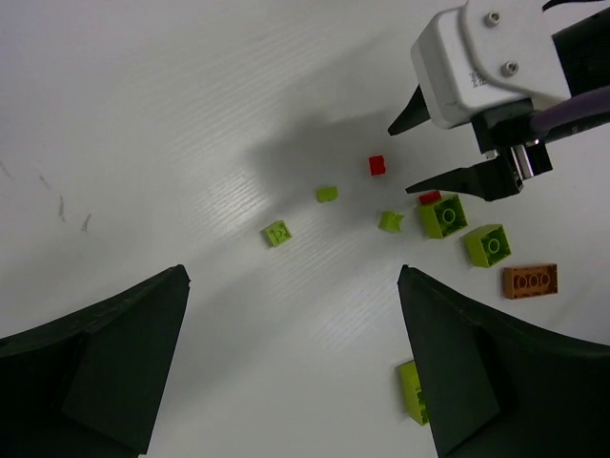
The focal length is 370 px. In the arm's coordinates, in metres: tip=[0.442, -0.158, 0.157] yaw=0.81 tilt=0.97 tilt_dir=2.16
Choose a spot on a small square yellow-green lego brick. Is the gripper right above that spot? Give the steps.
Small square yellow-green lego brick: pixel (278, 234)
Spot straight below the gripper: (240, 266)
Error right in the picture ≈ 0.029 m
Error up in the picture ≈ 0.025 m
Picture right, in the arm's axes = (cos(yaw), sin(yaw)) = (cos(0.81), sin(0.81)) = (0.689, 0.724)
Picture up, in the arm's axes = (-sin(yaw), cos(yaw)) = (-0.724, 0.689)
Move = error right × picture right + error up × picture up = 0.029 × (0.689, 0.724) + 0.025 × (-0.724, 0.689) = (0.002, 0.038) m
New position = tip + move = (0.442, -0.158) + (0.002, 0.038) = (0.444, -0.120) m
Length of the move = √(0.002² + 0.038²) = 0.038 m
Lined up (within 0.02 m)? 0.038 ≥ 0.02, so no
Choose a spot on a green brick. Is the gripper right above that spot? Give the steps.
Green brick: pixel (488, 245)
Spot straight below the gripper: (240, 266)
Error right in the picture ≈ 0.226 m
Error up in the picture ≈ 0.016 m
Picture right, in the arm's axes = (cos(yaw), sin(yaw)) = (cos(0.81), sin(0.81)) = (0.689, 0.724)
Picture up, in the arm's axes = (-sin(yaw), cos(yaw)) = (-0.724, 0.689)
Move = error right × picture right + error up × picture up = 0.226 × (0.689, 0.724) + 0.016 × (-0.724, 0.689) = (0.144, 0.175) m
New position = tip + move = (0.442, -0.158) + (0.144, 0.175) = (0.586, 0.017) m
Length of the move = √(0.144² + 0.175²) = 0.227 m
Lined up (within 0.02 m)? 0.227 ≥ 0.02, so no
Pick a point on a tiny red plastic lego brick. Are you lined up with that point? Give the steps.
Tiny red plastic lego brick: pixel (376, 161)
Spot straight below the gripper: (240, 266)
Error right in the picture ≈ 0.115 m
Error up in the picture ≈ 0.089 m
Picture right, in the arm's axes = (cos(yaw), sin(yaw)) = (cos(0.81), sin(0.81)) = (0.689, 0.724)
Picture up, in the arm's axes = (-sin(yaw), cos(yaw)) = (-0.724, 0.689)
Move = error right × picture right + error up × picture up = 0.115 × (0.689, 0.724) + 0.089 × (-0.724, 0.689) = (0.015, 0.145) m
New position = tip + move = (0.442, -0.158) + (0.015, 0.145) = (0.457, -0.013) m
Length of the move = √(0.015² + 0.145²) = 0.146 m
Lined up (within 0.02 m)? 0.146 ≥ 0.02, so no
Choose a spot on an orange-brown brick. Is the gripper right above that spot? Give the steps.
Orange-brown brick: pixel (535, 281)
Spot straight below the gripper: (240, 266)
Error right in the picture ≈ 0.304 m
Error up in the picture ≈ -0.019 m
Picture right, in the arm's axes = (cos(yaw), sin(yaw)) = (cos(0.81), sin(0.81)) = (0.689, 0.724)
Picture up, in the arm's axes = (-sin(yaw), cos(yaw)) = (-0.724, 0.689)
Move = error right × picture right + error up × picture up = 0.304 × (0.689, 0.724) + (-0.019) × (-0.724, 0.689) = (0.223, 0.207) m
New position = tip + move = (0.442, -0.158) + (0.223, 0.207) = (0.665, 0.049) m
Length of the move = √(0.223² + 0.207²) = 0.304 m
Lined up (within 0.02 m)? 0.304 ≥ 0.02, so no
